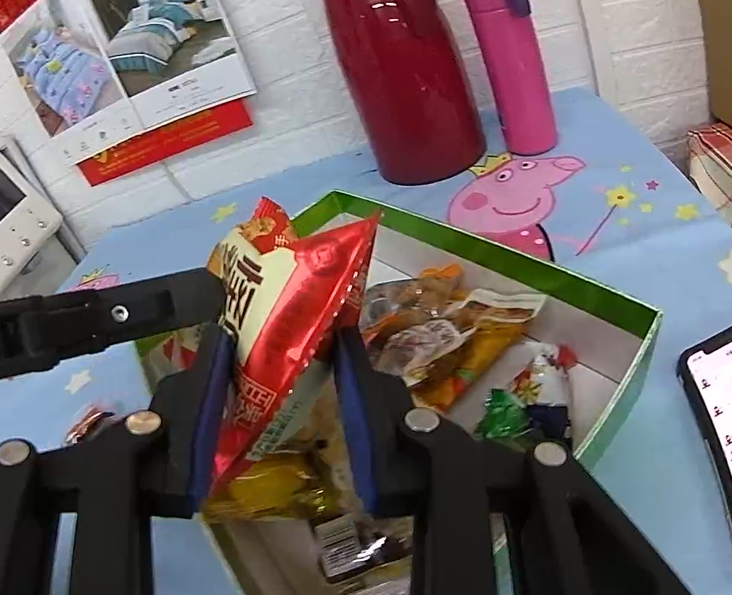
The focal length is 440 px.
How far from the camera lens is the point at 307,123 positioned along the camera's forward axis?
0.566m

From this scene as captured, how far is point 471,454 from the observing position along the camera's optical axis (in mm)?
78

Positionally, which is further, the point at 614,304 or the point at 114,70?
the point at 114,70

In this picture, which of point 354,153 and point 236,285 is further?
point 354,153

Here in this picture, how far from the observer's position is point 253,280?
0.400 ft

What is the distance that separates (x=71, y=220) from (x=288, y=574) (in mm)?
812

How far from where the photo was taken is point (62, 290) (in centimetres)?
60.1

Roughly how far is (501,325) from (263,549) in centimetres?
18.4

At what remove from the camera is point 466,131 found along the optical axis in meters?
0.440

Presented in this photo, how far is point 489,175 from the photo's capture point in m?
0.431

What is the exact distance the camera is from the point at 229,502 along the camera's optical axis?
19.5 cm

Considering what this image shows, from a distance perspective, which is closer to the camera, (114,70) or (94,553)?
(94,553)

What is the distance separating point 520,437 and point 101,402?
364mm

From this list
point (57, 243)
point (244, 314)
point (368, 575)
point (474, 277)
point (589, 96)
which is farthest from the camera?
point (57, 243)

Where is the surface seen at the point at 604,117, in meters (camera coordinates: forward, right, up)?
(0.424, 0.289, 0.190)

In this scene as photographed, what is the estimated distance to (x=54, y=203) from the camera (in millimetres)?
694

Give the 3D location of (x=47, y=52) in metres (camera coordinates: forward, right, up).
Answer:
(0.461, -0.485, 0.372)

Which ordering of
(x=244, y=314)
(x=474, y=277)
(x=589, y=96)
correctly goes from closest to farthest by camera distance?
(x=244, y=314) < (x=474, y=277) < (x=589, y=96)

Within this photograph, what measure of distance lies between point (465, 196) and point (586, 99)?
0.241m

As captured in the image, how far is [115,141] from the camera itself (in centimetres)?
56.9

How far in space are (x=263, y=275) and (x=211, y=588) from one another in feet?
0.681

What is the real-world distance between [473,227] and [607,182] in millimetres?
137

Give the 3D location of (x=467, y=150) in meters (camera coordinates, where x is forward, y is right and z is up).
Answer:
(0.451, 0.116, 0.155)
